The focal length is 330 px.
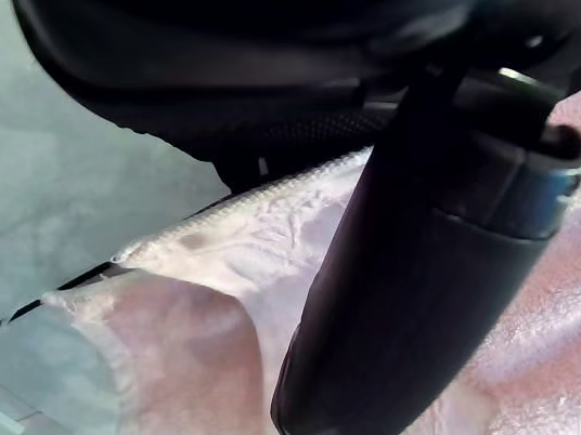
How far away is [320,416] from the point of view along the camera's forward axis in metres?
0.07

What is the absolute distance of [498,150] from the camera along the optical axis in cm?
4.0

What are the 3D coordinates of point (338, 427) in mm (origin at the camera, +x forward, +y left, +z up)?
(70, -11, -48)

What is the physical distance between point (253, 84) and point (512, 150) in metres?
0.04

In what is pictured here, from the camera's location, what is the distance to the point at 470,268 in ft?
0.15

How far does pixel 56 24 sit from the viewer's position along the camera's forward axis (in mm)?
48

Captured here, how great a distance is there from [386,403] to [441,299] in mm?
29

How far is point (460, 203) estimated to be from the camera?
4.3 centimetres

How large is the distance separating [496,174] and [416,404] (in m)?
0.05

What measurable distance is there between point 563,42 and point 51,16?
0.228 feet

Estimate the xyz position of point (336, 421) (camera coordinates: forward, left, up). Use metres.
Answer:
(0.069, -0.010, -0.046)

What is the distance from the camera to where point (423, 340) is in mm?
53

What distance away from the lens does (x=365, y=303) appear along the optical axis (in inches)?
2.15

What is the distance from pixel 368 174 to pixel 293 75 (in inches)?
0.76

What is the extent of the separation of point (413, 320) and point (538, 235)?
0.02 meters

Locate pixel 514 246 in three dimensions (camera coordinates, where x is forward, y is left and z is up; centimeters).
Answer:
(4.4, -3.2, -0.4)

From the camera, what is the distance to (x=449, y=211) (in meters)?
0.04

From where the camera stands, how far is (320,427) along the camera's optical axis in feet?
0.24
